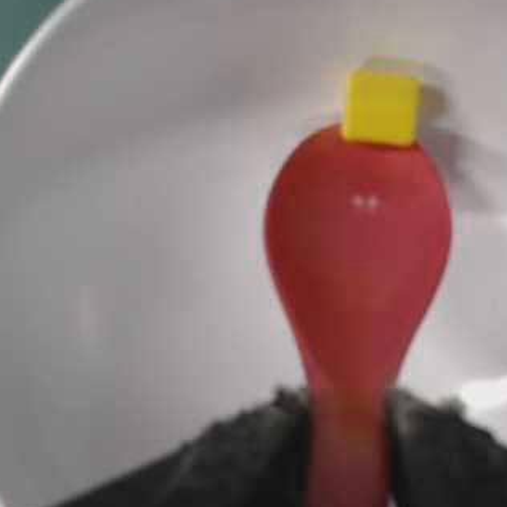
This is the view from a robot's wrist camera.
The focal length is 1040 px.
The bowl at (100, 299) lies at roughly 231 millimetres from the camera.
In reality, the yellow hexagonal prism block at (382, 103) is 13 millimetres wide.
